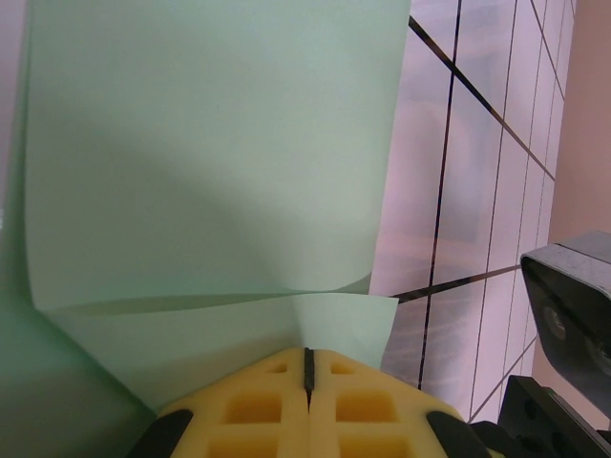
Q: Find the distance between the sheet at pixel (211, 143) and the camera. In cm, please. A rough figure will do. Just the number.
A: 7
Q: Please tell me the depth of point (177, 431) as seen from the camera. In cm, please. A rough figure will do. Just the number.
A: 6
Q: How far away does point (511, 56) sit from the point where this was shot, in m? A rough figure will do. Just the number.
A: 0.25
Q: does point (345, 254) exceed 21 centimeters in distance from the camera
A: no
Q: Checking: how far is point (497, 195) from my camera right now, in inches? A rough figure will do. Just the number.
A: 10
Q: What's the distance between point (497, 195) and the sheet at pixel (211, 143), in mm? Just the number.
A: 233
